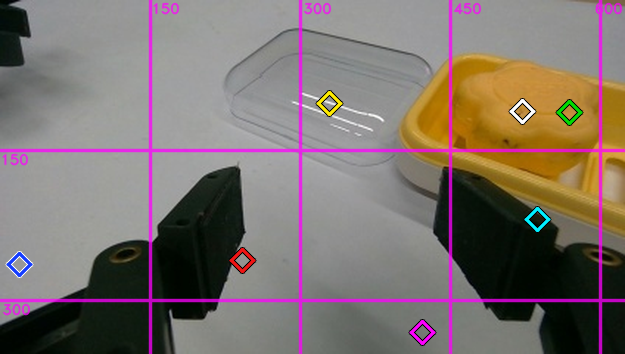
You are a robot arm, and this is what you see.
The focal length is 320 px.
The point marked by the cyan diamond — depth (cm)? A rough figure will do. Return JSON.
{"estimate_cm": 7}

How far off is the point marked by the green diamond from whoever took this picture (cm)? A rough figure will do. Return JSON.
{"estimate_cm": 14}

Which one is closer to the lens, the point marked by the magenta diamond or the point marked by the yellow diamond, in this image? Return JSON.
{"estimate": "point marked by the magenta diamond"}

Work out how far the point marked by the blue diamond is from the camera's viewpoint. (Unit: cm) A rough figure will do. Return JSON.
{"estimate_cm": 17}

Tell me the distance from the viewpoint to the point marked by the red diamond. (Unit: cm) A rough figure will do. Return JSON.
{"estimate_cm": 16}

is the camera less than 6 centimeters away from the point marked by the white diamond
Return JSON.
{"estimate": false}

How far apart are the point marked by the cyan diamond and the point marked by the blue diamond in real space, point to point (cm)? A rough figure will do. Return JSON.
{"estimate_cm": 23}

